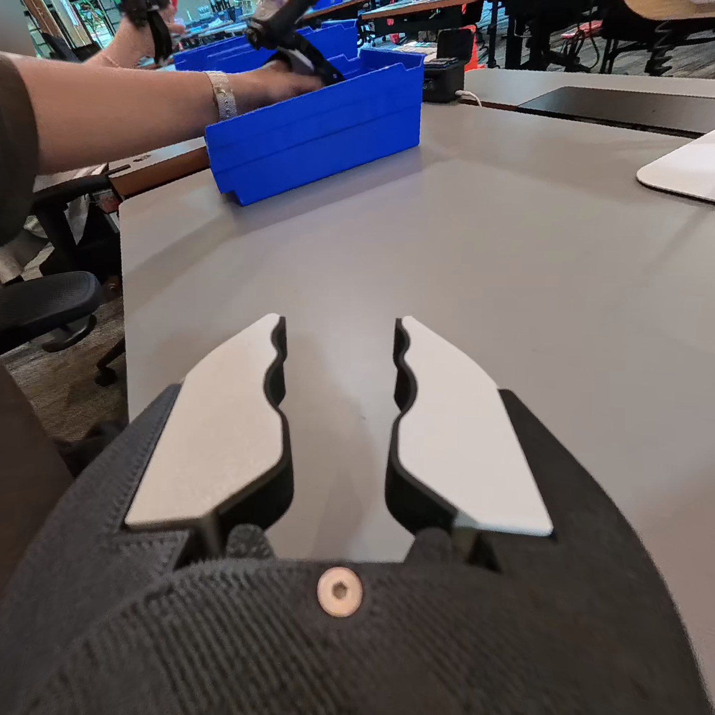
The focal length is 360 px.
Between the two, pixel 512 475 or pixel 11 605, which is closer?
pixel 11 605

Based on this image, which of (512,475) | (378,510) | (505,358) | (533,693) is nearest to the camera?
(533,693)

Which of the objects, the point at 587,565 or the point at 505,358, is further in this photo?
the point at 505,358

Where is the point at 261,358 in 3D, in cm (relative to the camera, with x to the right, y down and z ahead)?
(-2.8, 0.0, 10.2)

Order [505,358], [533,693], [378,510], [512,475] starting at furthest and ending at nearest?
[505,358]
[378,510]
[512,475]
[533,693]

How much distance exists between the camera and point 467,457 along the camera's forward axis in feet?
0.25

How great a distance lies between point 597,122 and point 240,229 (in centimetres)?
46.4

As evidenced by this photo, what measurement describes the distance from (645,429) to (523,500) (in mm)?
161

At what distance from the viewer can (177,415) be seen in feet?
0.27

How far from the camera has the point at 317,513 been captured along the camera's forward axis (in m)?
0.19

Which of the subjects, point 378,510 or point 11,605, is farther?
point 378,510

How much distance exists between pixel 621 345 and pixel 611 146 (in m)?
0.31

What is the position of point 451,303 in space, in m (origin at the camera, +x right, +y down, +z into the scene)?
(0.069, -0.041, 0.273)

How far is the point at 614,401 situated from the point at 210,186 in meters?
0.59

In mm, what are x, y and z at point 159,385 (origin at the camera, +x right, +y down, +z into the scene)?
(-150, 21, 269)

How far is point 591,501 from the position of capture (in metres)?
0.07

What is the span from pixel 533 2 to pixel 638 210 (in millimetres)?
2105

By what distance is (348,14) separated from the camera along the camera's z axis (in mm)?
3492

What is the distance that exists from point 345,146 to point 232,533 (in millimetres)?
503

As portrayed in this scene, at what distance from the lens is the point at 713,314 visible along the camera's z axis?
225mm

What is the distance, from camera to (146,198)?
57.1 centimetres

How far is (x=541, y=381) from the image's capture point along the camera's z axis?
216 mm

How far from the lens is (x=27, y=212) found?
336 millimetres
